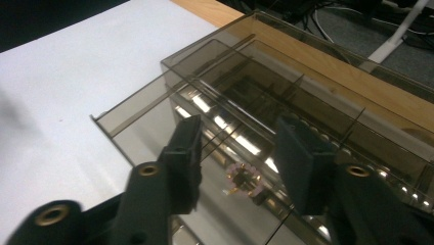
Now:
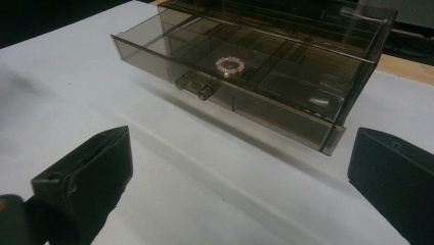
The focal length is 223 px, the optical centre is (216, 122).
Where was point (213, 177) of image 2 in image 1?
out of view
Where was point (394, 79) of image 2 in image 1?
out of view
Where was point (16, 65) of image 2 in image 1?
[8, 82]
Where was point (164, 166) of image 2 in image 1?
out of view
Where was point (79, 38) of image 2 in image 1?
[82, 46]
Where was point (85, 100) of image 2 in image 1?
[74, 150]
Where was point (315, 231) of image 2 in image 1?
out of view
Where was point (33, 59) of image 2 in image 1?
[27, 74]
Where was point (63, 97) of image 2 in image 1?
[51, 141]
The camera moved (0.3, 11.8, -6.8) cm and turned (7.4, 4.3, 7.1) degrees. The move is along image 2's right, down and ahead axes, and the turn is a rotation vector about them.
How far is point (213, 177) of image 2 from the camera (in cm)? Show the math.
Match in image 1: out of view, so can't triangulate
Estimated depth ≈ 22.1 cm
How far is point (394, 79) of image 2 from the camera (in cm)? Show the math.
Match in image 1: out of view, so can't triangulate
Estimated depth ≈ 31.9 cm
